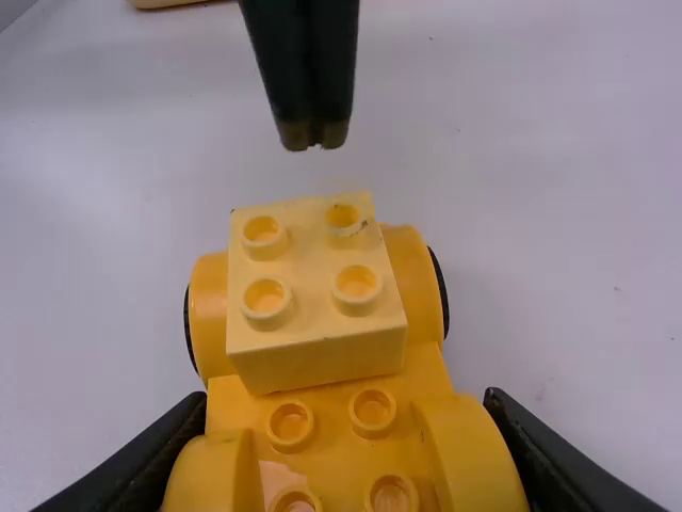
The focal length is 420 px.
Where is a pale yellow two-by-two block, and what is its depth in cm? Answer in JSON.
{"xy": [314, 300], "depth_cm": 7.9}
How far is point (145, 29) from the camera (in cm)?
30.6
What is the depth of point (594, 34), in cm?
22.4
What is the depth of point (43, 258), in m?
0.154
